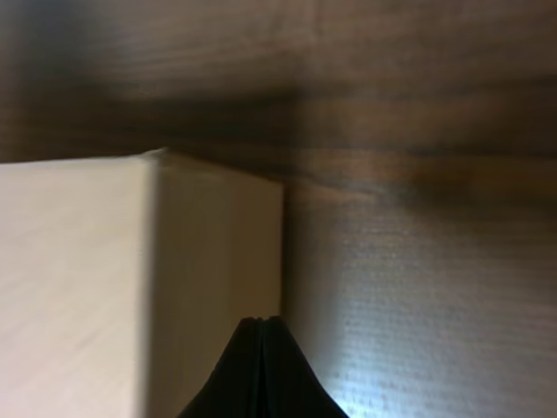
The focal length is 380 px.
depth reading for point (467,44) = 6.4 in
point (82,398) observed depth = 4.5 in
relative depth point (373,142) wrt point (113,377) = 2.5 in
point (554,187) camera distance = 5.8 in
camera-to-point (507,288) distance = 6.0 in
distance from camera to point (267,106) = 7.7 in
